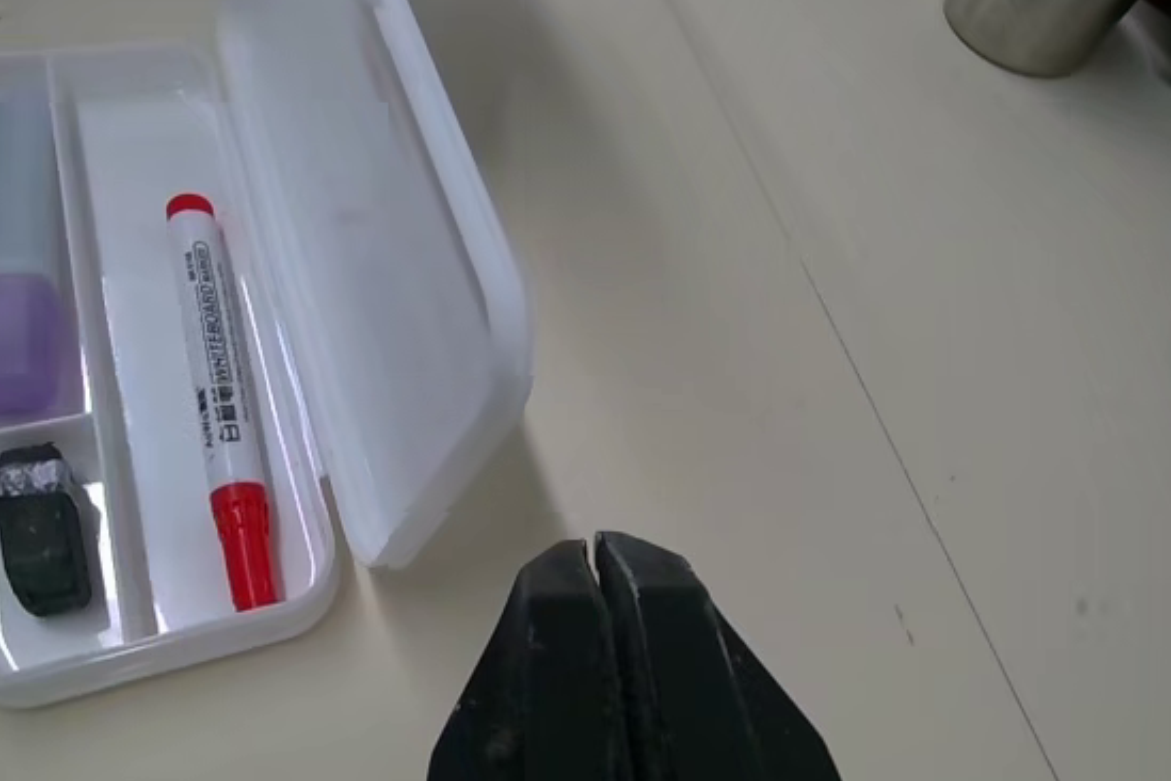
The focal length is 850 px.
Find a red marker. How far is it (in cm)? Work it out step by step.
Position in the image: (210, 301)
Endpoints: (198, 404), (250, 396)
Apparent size = sqrt((250 - 198)^2 + (404 - 396)^2) = 53 px
Physical size ≈ 1.4 cm
Depth = focal length * physical size / apparent size = 850 * 1.4 / 53 = 22.5 cm
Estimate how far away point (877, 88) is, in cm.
35.5
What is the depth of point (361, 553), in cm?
21.1
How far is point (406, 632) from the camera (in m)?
0.212
